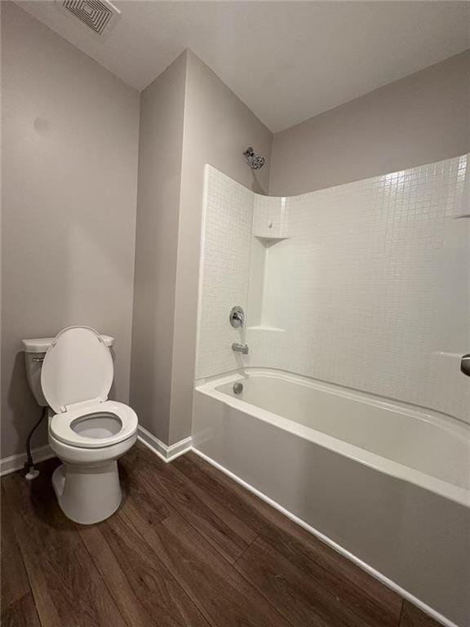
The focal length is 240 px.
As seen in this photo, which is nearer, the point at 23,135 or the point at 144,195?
the point at 23,135

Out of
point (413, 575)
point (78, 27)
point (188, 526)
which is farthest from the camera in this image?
point (78, 27)

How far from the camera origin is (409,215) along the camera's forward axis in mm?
1460

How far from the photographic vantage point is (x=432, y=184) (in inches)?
54.4

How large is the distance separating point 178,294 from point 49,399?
85 centimetres

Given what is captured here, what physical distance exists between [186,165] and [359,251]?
4.08ft

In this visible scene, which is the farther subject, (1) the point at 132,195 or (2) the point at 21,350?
(1) the point at 132,195

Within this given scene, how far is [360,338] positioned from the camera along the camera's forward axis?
164 centimetres

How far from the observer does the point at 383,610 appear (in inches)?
33.1

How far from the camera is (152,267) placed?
1620 mm

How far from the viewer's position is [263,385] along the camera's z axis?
1.98 meters

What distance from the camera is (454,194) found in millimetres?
1324

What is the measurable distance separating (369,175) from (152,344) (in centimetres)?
187

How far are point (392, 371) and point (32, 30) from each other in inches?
109

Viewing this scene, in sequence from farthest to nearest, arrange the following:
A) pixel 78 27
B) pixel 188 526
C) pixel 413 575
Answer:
pixel 78 27, pixel 188 526, pixel 413 575

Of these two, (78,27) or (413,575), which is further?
(78,27)

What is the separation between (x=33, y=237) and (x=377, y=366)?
2183 millimetres

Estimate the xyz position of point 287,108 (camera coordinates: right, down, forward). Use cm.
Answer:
(40, -155, 182)

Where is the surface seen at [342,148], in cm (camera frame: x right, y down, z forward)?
(78, -120, 175)

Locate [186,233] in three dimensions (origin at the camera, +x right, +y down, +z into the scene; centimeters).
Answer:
(-30, -49, 147)

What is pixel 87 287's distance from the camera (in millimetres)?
1554

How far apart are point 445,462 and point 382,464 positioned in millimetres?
567

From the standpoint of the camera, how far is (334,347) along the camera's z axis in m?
1.74
